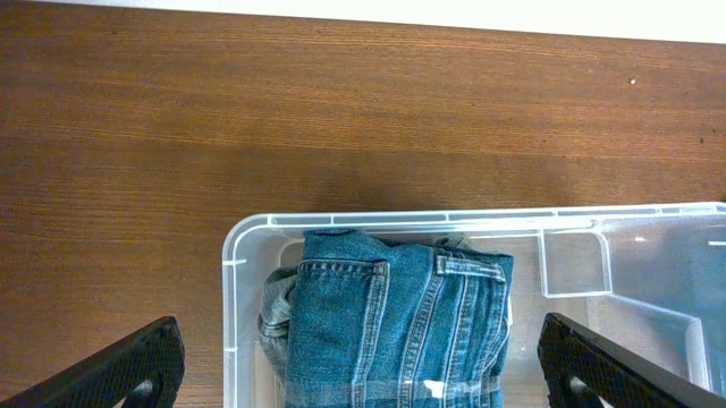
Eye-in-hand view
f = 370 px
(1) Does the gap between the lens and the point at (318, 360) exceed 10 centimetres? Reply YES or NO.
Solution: YES.
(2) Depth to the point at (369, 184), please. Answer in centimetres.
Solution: It's about 39.8 centimetres away.
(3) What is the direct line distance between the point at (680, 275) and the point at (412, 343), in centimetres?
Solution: That's roughly 35.0 centimetres.
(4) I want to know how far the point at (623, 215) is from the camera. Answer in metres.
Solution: 0.272 metres.
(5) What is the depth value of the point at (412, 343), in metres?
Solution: About 0.275 metres.
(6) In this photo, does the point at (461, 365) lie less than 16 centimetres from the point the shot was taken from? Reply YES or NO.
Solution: NO.
